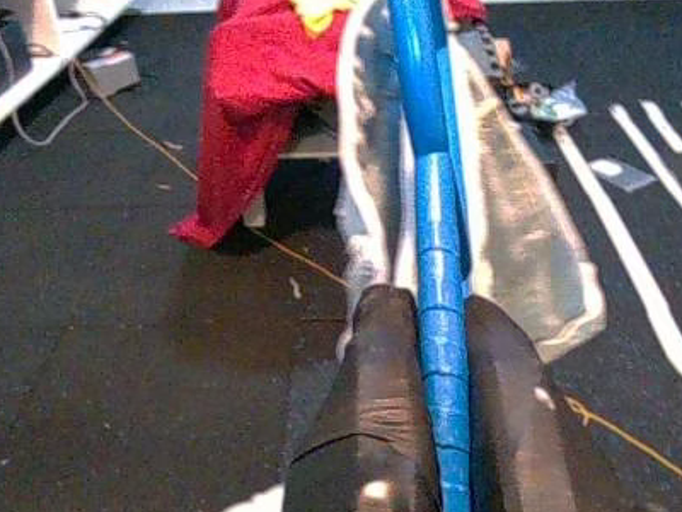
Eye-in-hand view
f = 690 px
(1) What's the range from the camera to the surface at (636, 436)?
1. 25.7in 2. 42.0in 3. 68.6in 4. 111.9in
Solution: 2
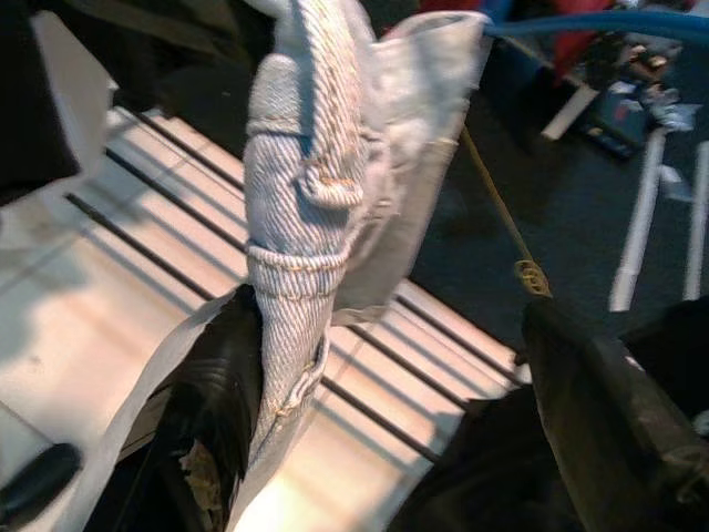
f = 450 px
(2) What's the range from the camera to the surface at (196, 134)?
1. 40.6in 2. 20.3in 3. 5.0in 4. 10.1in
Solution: 1
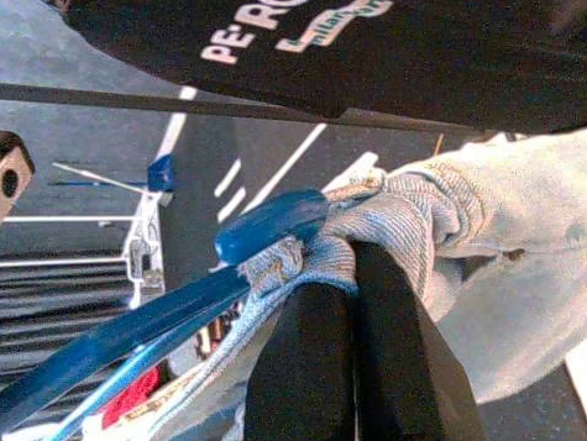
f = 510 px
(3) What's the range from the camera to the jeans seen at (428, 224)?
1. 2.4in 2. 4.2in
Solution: 2
